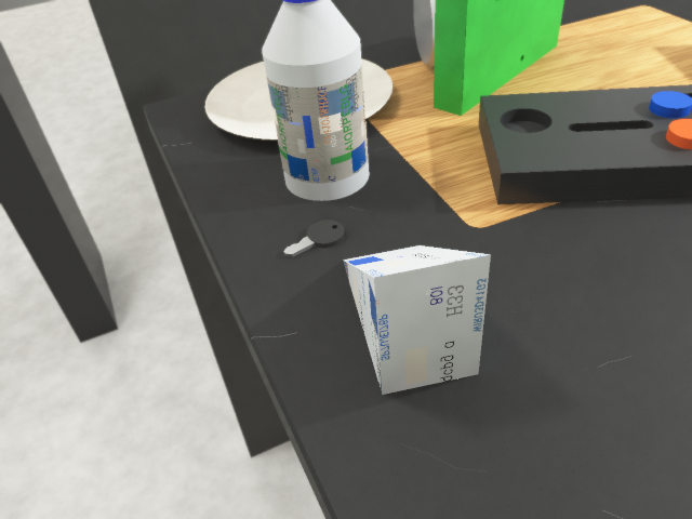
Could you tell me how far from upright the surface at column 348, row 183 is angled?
~0°
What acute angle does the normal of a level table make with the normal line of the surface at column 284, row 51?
~57°
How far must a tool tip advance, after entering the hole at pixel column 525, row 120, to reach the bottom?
~1.0cm
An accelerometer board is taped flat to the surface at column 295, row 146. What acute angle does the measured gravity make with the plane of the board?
~0°
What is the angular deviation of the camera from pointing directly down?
~49°
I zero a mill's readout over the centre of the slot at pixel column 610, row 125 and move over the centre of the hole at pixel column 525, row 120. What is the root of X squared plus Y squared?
~5.7cm
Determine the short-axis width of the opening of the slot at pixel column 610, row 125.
~1.2cm
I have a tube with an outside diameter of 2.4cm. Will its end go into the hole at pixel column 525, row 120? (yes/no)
yes
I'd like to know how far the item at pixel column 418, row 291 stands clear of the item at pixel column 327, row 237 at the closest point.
~1.6cm
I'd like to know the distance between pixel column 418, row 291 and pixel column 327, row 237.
~14.2cm
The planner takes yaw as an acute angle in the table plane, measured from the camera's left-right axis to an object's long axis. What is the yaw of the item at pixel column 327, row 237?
~45°
